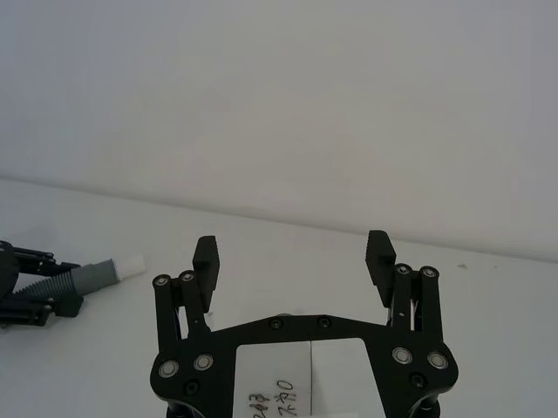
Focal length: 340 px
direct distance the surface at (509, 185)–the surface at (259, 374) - 36.1cm
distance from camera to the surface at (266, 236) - 40.1cm
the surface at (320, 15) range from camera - 31.6cm
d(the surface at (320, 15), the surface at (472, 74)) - 15.2cm
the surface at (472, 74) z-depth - 31.4cm
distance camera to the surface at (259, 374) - 10.3cm
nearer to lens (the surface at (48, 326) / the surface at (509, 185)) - the surface at (48, 326)
